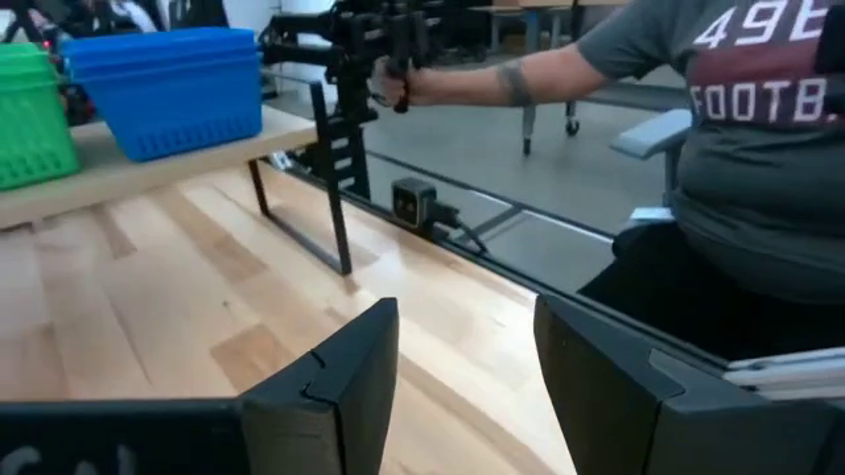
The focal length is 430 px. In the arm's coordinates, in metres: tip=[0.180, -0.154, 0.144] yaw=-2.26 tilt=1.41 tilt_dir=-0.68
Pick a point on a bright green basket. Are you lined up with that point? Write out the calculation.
Bright green basket: pixel (36, 144)
Going straight down, the gripper lands: below the picture
Offset right in the picture ≈ -0.249 m
Offset up in the picture ≈ 0.167 m
Picture right, in the arm's axes = (cos(yaw), sin(yaw)) = (cos(-2.26), sin(-2.26)) = (-0.636, -0.772)
Picture up, in the arm's axes = (-sin(yaw), cos(yaw)) = (0.772, -0.636)
Move = offset right × picture right + offset up × picture up = -0.249 × (-0.636, -0.772) + 0.167 × (0.772, -0.636) = (0.287, 0.086) m
Goal = tip + move = (0.180, -0.154) + (0.287, 0.086) = (0.467, -0.068) m
Length of the move = √(0.287² + 0.086²) = 0.300 m
Lined up (within 0.02 m)? 0.300 ≥ 0.02, so no
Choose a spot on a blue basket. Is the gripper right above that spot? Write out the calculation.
Blue basket: pixel (180, 107)
Going straight down, the gripper lands: below the picture
Offset right in the picture ≈ -0.179 m
Offset up in the picture ≈ 0.213 m
Picture right, in the arm's axes = (cos(yaw), sin(yaw)) = (cos(-2.26), sin(-2.26)) = (-0.636, -0.772)
Picture up, in the arm's axes = (-sin(yaw), cos(yaw)) = (0.772, -0.636)
Move = offset right × picture right + offset up × picture up = -0.179 × (-0.636, -0.772) + 0.213 × (0.772, -0.636) = (0.278, 0.003) m
Goal = tip + move = (0.180, -0.154) + (0.278, 0.003) = (0.458, -0.151) m
Length of the move = √(0.278² + 0.003²) = 0.278 m
Lined up (within 0.02 m)? 0.278 ≥ 0.02, so no
